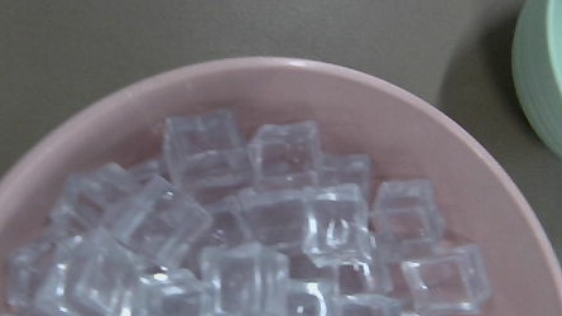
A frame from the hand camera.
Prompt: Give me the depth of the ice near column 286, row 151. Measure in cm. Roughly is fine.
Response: Estimated at 21 cm.

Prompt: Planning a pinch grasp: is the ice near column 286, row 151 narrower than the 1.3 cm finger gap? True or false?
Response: False

